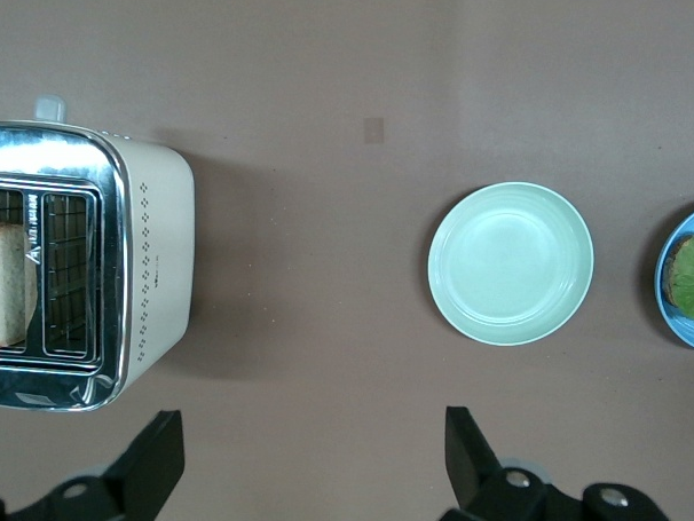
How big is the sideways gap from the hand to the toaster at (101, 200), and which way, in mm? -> Roughly 188 mm left.
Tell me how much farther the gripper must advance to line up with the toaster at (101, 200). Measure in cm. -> 20.1 cm ahead.
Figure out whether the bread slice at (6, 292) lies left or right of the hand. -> My answer: left.
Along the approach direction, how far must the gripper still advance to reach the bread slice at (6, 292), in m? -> About 0.203 m, forward only.
